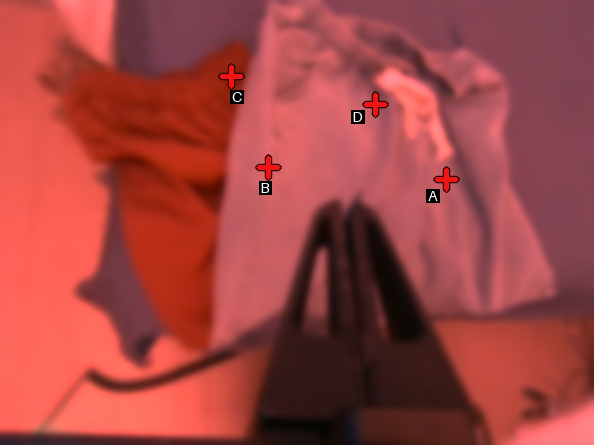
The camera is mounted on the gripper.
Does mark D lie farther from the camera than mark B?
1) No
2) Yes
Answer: 2) Yes
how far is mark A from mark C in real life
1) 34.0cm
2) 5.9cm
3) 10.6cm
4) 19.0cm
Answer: 1) 34.0cm
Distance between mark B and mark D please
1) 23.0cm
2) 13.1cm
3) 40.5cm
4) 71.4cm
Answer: 1) 23.0cm
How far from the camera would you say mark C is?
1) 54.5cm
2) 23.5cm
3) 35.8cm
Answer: 1) 54.5cm
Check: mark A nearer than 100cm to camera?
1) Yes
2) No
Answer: 1) Yes
